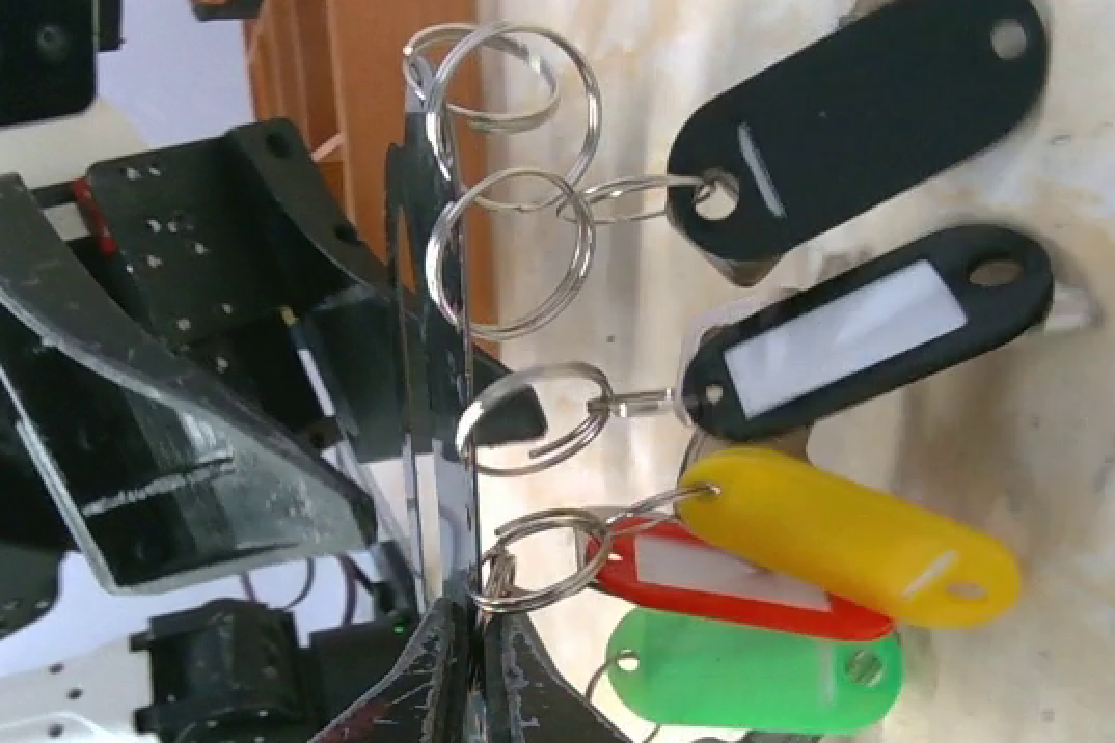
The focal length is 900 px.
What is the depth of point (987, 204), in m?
0.121
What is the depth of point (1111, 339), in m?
0.107
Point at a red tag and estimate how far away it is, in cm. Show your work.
Pixel: (669, 571)
Edge pixels: (612, 544), (842, 640)
Apparent size = sqrt((842 - 612)^2 + (640 - 544)^2) = 249 px
Real size ≈ 3.6 cm
Depth = focal length * real size / apparent size = 900 * 3.6 / 249 = 13.0 cm
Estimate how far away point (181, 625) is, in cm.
48.0
